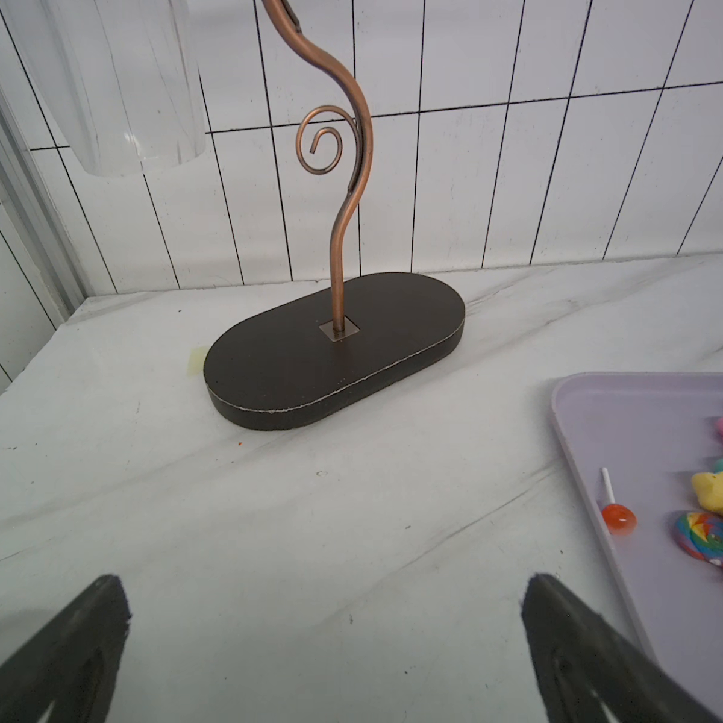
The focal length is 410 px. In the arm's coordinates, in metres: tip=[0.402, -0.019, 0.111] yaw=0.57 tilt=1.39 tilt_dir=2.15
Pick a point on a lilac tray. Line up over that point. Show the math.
Lilac tray: at (635, 423)
Going straight down, the gripper lands at: (335, 720)
Error right in the picture ≈ 0.179 m
Error up in the picture ≈ 0.123 m
Picture right, in the arm's axes = (cos(yaw), sin(yaw)) = (cos(0.57), sin(0.57)) = (0.842, 0.540)
Picture up, in the arm's axes = (-sin(yaw), cos(yaw)) = (-0.540, 0.842)
Move = error right × picture right + error up × picture up = 0.179 × (0.842, 0.540) + 0.123 × (-0.540, 0.842) = (0.084, 0.200) m
New position = tip + move = (0.402, -0.019) + (0.084, 0.200) = (0.486, 0.181) m
Distance to move = √(0.084² + 0.200²) = 0.217 m
Lined up already (within 0.02 m)? 0.217 ≥ 0.02, so no
